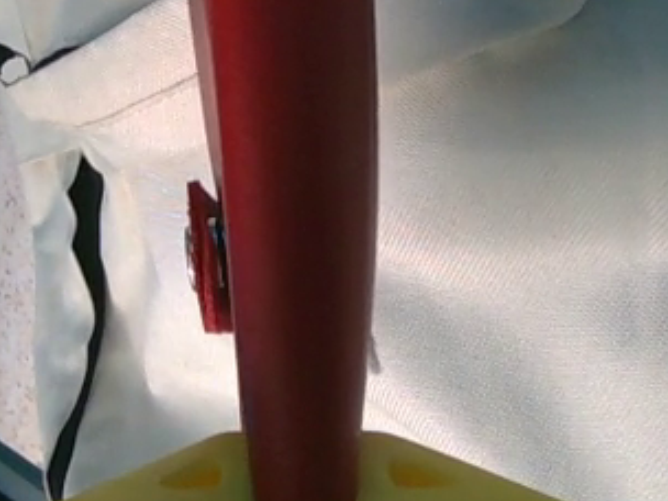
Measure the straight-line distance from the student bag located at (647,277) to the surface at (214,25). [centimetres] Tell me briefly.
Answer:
It's about 13.9 centimeters.
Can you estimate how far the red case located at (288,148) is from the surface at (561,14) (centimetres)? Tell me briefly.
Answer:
The distance is about 11.9 centimeters.
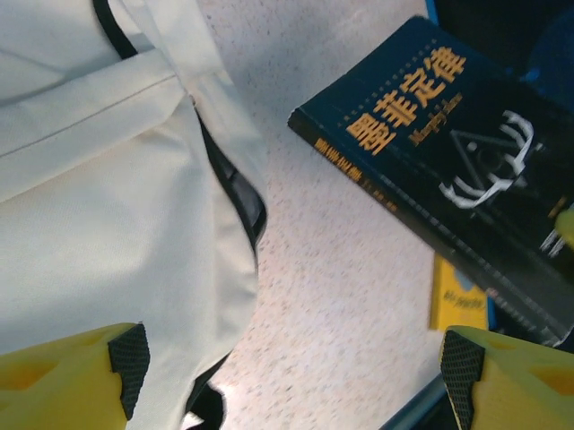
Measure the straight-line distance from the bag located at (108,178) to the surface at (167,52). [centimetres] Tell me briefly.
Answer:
It's about 10.7 centimeters.
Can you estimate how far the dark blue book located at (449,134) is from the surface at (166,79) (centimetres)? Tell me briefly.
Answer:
The distance is about 18.8 centimeters.
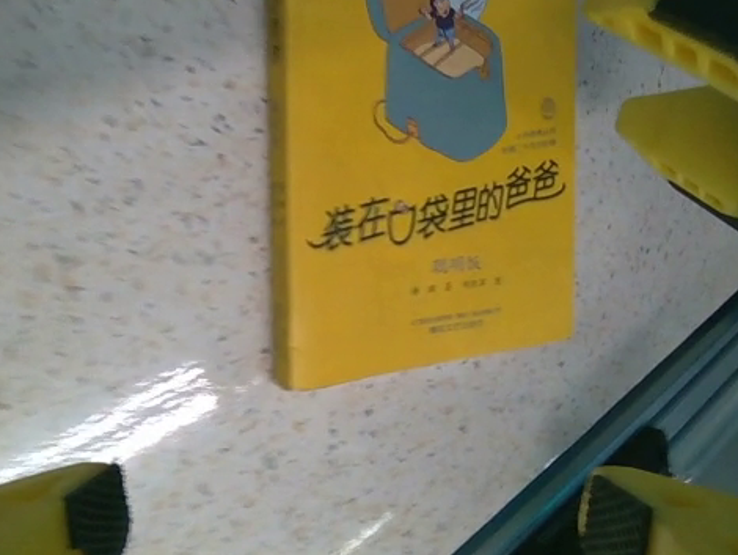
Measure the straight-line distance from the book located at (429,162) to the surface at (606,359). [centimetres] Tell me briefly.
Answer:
It's about 19.3 centimeters.
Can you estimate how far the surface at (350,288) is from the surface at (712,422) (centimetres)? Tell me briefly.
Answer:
The distance is about 36.7 centimeters.
